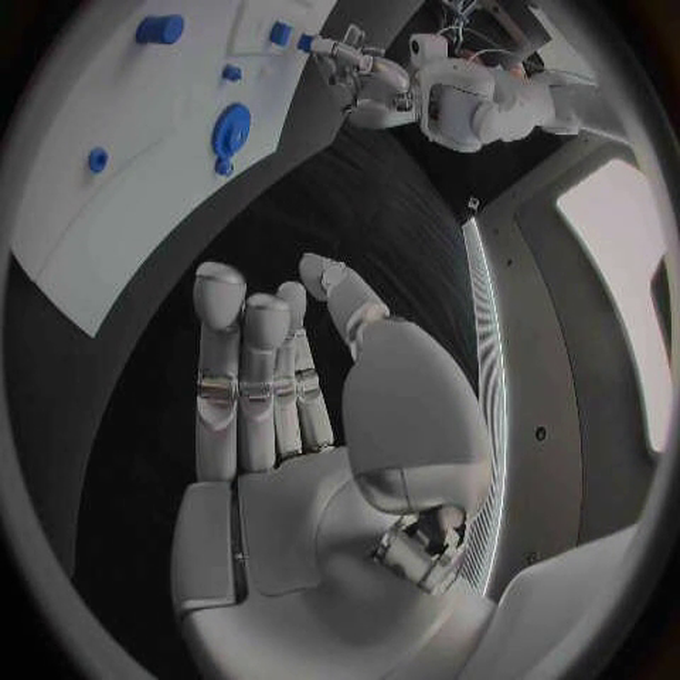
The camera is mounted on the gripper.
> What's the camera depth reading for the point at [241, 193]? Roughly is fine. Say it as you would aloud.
thirty-one centimetres
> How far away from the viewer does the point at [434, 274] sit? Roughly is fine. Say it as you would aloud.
one hundred fifty-eight centimetres
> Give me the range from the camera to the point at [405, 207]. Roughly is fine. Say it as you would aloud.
one hundred sixty-seven centimetres
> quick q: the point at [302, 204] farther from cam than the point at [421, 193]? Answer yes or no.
no
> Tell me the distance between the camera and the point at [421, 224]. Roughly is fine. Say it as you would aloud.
one hundred seventy-five centimetres
